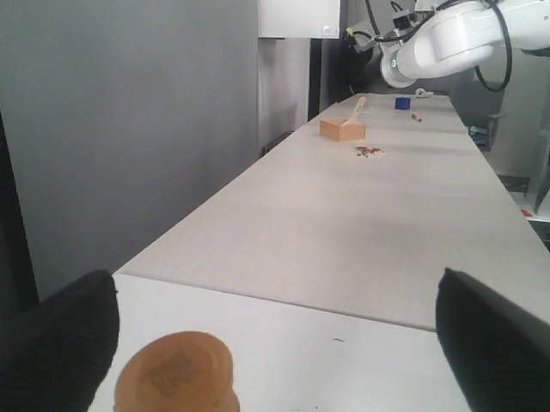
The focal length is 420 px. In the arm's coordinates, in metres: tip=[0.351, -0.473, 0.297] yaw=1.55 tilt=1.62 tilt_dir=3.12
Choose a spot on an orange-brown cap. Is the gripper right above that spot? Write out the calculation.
Orange-brown cap: pixel (176, 373)
Spot straight below the gripper: below the image
Error right in the image ~ -0.034 m
Error up in the image ~ 0.012 m
Image right, in the arm's axes = (cos(yaw), sin(yaw)) = (cos(1.55), sin(1.55)) = (0.021, 1.000)
Image up, in the arm's axes = (-sin(yaw), cos(yaw)) = (-1.000, 0.021)
Move = error right * image right + error up * image up = -0.034 * (0.021, 1.000) + 0.012 * (-1.000, 0.021) = (-0.013, -0.034) m
New position = tip + move = (0.351, -0.473) + (-0.013, -0.034) = (0.338, -0.507) m
Distance to move = sqrt((-0.013)**2 + (-0.034)**2) = 0.036 m
Lined up (within 0.02 m)? 0.036 >= 0.02, so no
